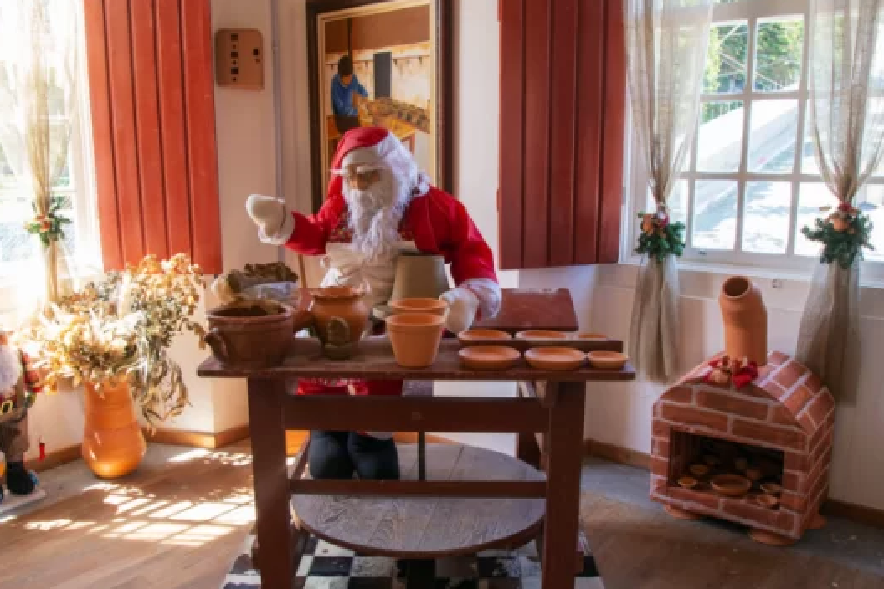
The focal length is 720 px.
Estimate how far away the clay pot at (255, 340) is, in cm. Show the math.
Edges: (204, 337), (293, 337)
Physical size ≈ 20.6 cm
Apparent size = 293 - 204 = 89 px
Depth = focal length · physical size / apparent size = 720 · 20.6 / 89 = 166.7 cm
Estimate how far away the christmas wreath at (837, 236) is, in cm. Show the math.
Edges: (819, 258), (872, 223)
Physical size ≈ 22.4 cm
Apparent size = √((872 - 819)² + (258 - 223)²) = 64 px
Depth = focal length · physical size / apparent size = 720 · 22.4 / 64 = 252.0 cm
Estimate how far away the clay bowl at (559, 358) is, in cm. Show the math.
Edges: (524, 358), (586, 358)
Physical size ≈ 14.3 cm
Apparent size = 586 - 524 = 62 px
Depth = focal length · physical size / apparent size = 720 · 14.3 / 62 = 166.1 cm
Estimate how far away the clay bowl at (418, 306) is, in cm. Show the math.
Edges: (390, 304), (447, 307)
Physical size ≈ 14.2 cm
Apparent size = √((447 - 390)² + (307 - 304)²) = 57 px
Depth = focal length · physical size / apparent size = 720 · 14.2 / 57 = 179.4 cm
